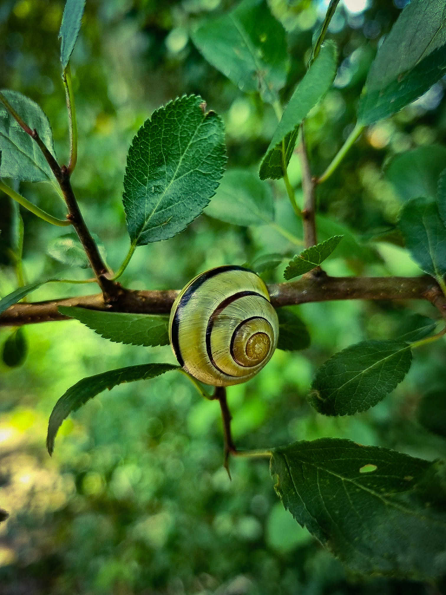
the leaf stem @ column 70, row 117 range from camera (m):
0.073
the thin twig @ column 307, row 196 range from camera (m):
0.099
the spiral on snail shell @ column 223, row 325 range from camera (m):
0.085
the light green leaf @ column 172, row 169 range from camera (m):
0.080
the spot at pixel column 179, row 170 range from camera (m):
0.080
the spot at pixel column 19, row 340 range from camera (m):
0.107
